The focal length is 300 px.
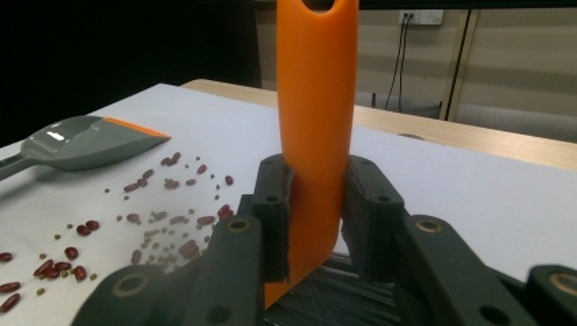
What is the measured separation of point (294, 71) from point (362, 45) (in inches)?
58.54

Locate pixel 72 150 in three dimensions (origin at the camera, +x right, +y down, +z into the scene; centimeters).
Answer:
(-32.3, -1.8, 44.1)

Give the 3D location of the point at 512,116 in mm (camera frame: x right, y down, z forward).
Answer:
(998, -206, 1305)

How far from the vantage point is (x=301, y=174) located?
0.089 m

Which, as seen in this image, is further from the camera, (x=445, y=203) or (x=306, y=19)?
(x=445, y=203)

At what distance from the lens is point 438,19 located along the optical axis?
1.183m

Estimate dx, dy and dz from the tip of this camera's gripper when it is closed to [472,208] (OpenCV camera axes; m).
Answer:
(0.158, 0.035, 0.153)

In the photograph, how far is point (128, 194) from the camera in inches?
13.38

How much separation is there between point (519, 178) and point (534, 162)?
0.068 m

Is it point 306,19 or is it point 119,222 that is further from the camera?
point 119,222

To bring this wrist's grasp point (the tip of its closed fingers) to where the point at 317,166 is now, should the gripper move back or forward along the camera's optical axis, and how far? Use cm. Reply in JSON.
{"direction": "back", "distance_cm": 2.7}

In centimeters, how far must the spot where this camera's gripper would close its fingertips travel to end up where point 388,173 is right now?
23.2

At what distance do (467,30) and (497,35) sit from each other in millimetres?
106

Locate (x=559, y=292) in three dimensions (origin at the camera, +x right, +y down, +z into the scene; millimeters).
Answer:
(47, 23, 51)

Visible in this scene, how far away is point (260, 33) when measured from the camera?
151.5 centimetres

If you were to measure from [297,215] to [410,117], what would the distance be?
41.6cm

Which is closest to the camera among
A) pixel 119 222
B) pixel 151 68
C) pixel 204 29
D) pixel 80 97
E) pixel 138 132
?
pixel 119 222

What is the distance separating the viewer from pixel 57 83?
800 millimetres

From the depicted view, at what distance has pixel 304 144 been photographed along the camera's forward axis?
83 millimetres

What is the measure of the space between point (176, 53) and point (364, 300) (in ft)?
3.588

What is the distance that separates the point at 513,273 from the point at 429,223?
20.3 centimetres

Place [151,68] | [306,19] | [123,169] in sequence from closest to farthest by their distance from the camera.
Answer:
[306,19] < [123,169] < [151,68]

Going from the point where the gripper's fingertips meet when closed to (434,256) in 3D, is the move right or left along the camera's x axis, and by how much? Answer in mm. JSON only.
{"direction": "right", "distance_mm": 20}

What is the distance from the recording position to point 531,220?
0.247 m

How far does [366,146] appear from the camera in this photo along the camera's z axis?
369mm

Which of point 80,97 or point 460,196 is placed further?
point 80,97

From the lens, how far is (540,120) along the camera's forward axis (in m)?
1.258
